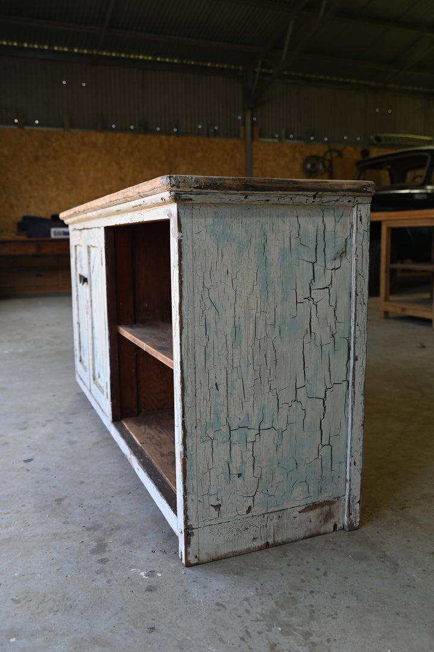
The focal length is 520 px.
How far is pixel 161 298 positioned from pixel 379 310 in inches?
152

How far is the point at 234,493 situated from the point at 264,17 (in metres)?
9.26

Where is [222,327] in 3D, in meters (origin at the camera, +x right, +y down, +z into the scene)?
(0.01, 0.00, 1.30)

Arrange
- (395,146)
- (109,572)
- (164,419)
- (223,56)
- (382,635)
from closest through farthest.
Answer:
(382,635) < (109,572) < (164,419) < (223,56) < (395,146)

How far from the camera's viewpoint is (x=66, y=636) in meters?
1.08

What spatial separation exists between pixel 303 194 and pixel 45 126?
8.72m

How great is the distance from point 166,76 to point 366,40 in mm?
3851

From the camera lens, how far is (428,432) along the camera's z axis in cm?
222

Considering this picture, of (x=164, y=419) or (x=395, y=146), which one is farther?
(x=395, y=146)

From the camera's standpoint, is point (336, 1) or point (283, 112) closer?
point (336, 1)

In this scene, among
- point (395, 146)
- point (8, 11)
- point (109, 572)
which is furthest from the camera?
point (395, 146)

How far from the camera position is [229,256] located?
4.20 feet

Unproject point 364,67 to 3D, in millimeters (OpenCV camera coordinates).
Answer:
(3013, -5259, 10516)

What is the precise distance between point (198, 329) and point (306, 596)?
0.67m

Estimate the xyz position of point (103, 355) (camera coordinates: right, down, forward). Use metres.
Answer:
(-0.49, 0.13, 2.23)

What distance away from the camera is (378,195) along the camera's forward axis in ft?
21.7

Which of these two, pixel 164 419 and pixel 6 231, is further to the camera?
pixel 6 231

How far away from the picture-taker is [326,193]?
1.32m

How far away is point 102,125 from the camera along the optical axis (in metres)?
9.15

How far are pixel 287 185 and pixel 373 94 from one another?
11.5 m

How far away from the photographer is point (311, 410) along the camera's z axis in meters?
1.42

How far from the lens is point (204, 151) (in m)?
9.64

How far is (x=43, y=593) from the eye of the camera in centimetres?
122
